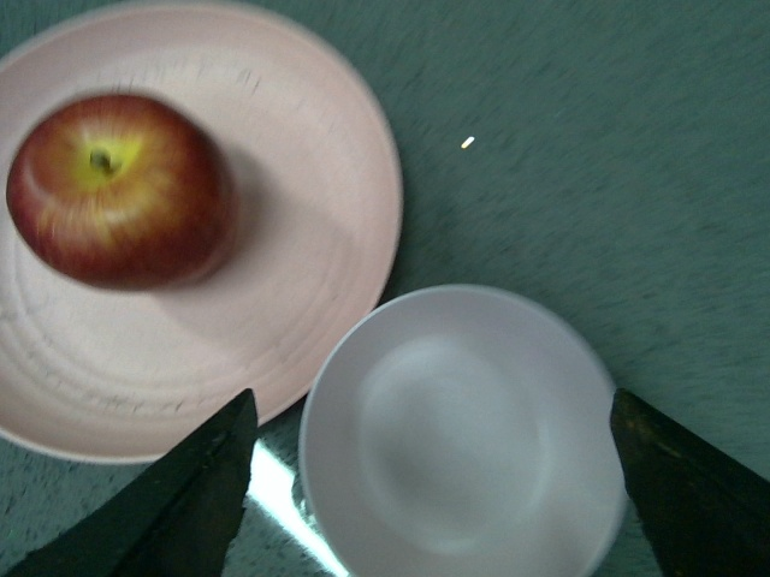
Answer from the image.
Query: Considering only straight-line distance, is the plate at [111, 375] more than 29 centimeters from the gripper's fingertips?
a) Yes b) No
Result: b)
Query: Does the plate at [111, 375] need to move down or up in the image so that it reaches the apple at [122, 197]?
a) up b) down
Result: a)
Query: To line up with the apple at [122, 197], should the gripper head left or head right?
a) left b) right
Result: a)
